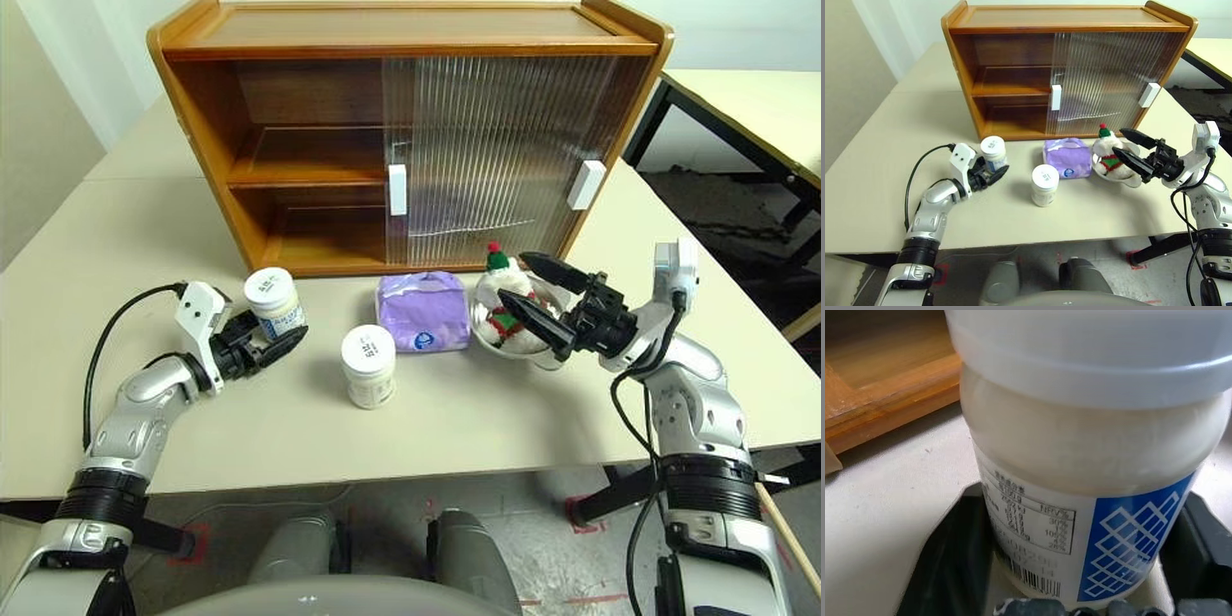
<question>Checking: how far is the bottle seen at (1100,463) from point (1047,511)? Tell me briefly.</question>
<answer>Around 1.6cm, point to point.</answer>
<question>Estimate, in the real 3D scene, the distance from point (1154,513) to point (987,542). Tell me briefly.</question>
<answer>Roughly 4.5cm.</answer>
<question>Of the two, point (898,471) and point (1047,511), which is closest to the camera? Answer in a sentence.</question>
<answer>Point (1047,511) is closer to the camera.</answer>
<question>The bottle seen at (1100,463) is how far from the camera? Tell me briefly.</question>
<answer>Roughly 5.6cm from the viewpoint.</answer>
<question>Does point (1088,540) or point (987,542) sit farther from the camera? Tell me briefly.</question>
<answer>point (987,542)</answer>
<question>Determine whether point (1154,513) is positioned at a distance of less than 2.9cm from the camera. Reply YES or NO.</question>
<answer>NO</answer>
